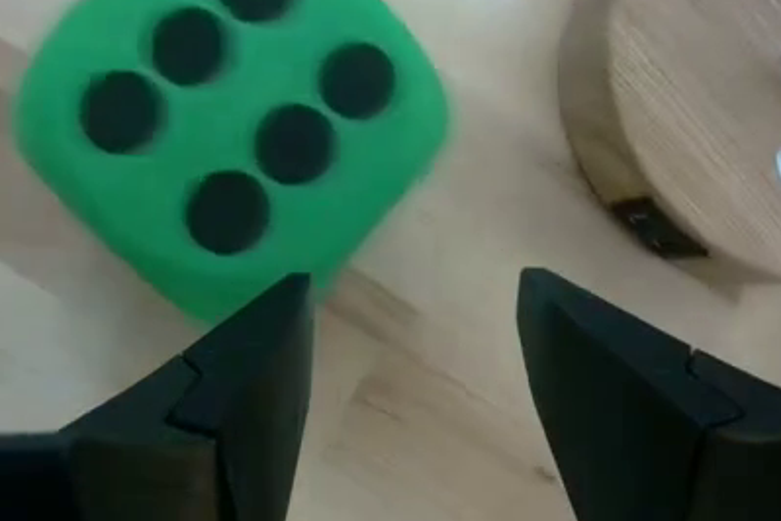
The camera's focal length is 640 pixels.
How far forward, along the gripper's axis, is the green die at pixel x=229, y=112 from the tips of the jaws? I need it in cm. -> about 3.0 centimeters
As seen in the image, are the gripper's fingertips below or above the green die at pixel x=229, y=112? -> below
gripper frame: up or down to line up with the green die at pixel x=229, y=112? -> up
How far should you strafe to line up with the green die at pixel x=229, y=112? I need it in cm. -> left: 3.8 centimeters
